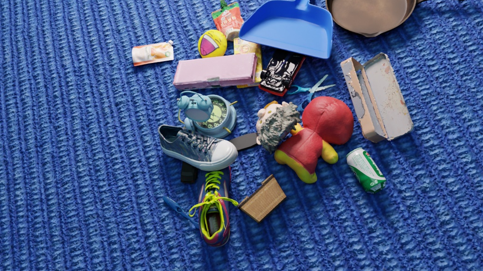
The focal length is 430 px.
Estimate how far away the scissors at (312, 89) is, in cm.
110.8
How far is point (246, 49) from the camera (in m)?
1.173
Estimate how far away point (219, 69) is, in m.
1.152
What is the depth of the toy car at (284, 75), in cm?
113.2
